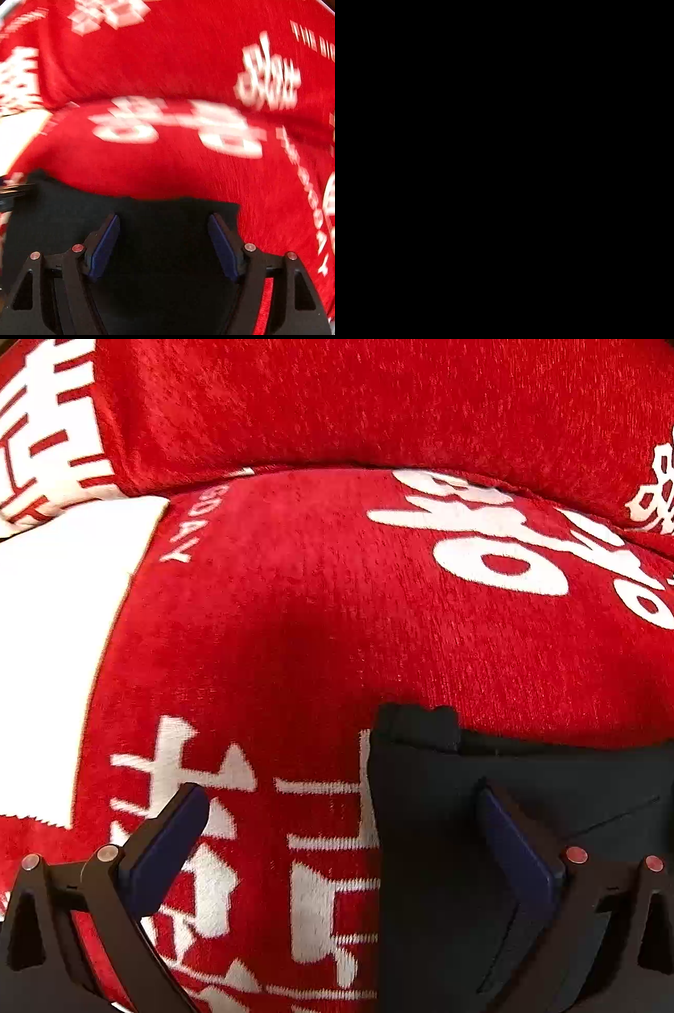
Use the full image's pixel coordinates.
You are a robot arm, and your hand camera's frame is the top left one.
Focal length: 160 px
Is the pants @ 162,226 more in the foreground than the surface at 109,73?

yes

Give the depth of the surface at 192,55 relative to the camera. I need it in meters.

About 0.271 meters.

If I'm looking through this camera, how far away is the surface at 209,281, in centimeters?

Somewhere near 10.0 centimeters.

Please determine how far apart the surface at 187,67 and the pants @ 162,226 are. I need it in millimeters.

316 millimeters or so.

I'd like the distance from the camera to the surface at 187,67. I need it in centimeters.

Around 29.2 centimeters.

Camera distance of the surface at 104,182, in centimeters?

Its depth is about 18.9 centimeters.

